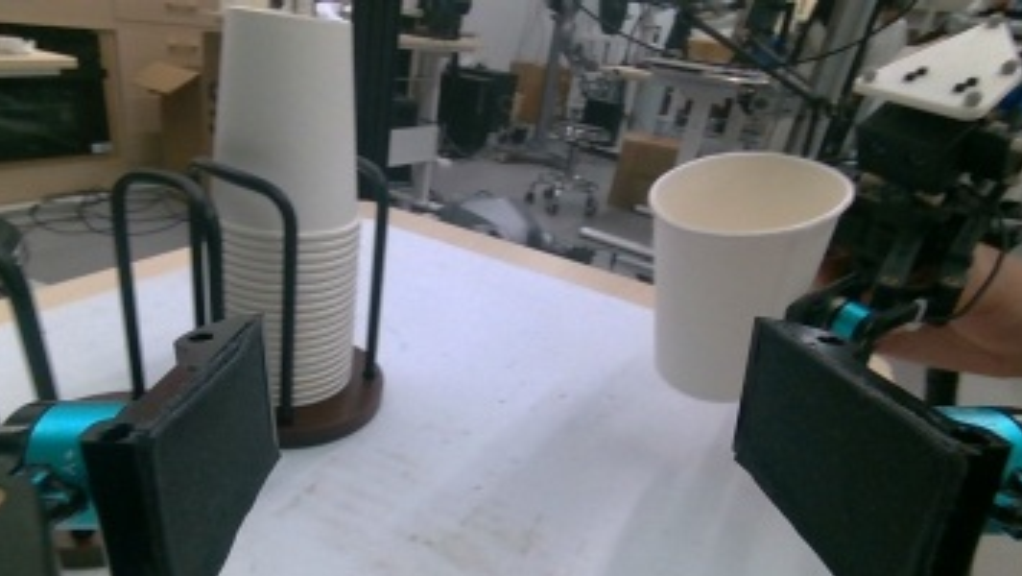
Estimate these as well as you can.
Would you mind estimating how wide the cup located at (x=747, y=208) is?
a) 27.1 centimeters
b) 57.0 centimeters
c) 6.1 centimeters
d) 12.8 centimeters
c
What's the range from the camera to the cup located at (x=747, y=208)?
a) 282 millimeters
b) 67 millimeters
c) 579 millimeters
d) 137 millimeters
a
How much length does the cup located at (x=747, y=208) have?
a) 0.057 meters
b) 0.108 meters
b
